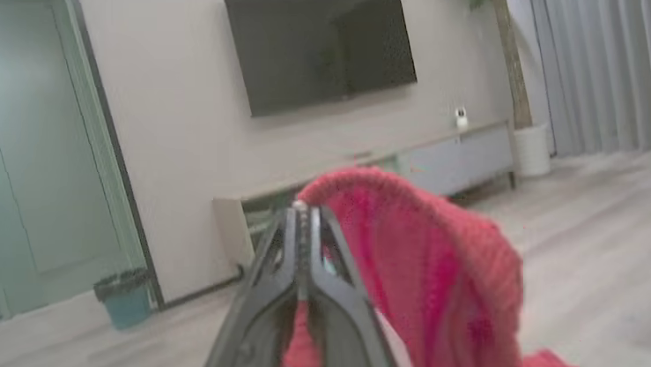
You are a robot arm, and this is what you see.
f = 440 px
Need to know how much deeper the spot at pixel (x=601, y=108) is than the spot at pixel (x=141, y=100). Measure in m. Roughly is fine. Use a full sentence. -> From the viewpoint, the spot at pixel (x=601, y=108) is farther than the spot at pixel (x=141, y=100) by approximately 1.3 meters.
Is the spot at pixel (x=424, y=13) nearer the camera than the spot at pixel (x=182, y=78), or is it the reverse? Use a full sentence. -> The spot at pixel (x=424, y=13) and the spot at pixel (x=182, y=78) differ in depth, and the closer of them is the spot at pixel (x=182, y=78).
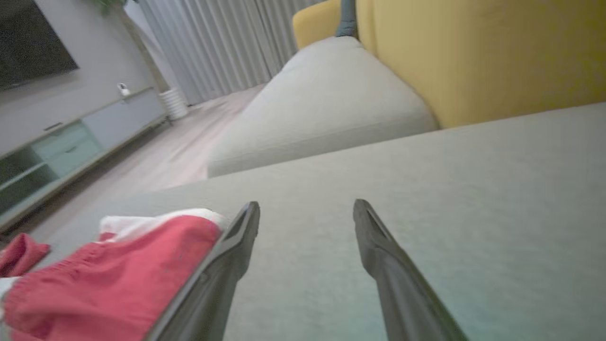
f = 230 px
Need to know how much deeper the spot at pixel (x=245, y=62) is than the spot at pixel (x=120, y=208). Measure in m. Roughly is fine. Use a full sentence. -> From the viewpoint, the spot at pixel (x=245, y=62) is farther than the spot at pixel (x=120, y=208) by approximately 2.9 meters.
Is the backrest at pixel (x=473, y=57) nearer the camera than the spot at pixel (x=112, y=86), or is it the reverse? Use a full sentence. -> The backrest at pixel (x=473, y=57) and the spot at pixel (x=112, y=86) differ in depth, and the closer of them is the backrest at pixel (x=473, y=57).
